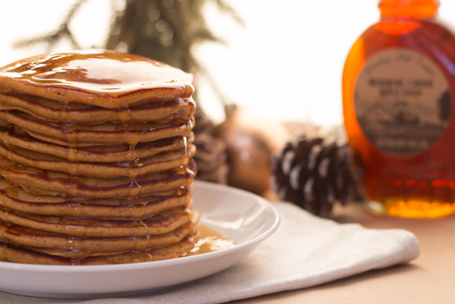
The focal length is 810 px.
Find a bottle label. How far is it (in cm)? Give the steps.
Position in the image: (402, 101)
Edges: (390, 49), (413, 153)
Apparent span = sqrt((413 - 390)^2 + (153 - 49)^2) = 107 px
True span: about 6.3 cm
Distance from the camera = focal length * true span / apparent span = 810 * 6.3 / 107 = 47.7 cm
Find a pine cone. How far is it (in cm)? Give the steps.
Position in the image: (314, 174)
Edges: (272, 165), (357, 184)
Apparent span = sqrt((357 - 272)^2 + (184 - 165)^2) = 87 px
True span: about 5.2 cm
Distance from the camera = focal length * true span / apparent span = 810 * 5.2 / 87 = 48.4 cm
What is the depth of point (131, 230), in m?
0.355
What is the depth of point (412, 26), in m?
0.477
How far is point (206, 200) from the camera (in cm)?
44.1
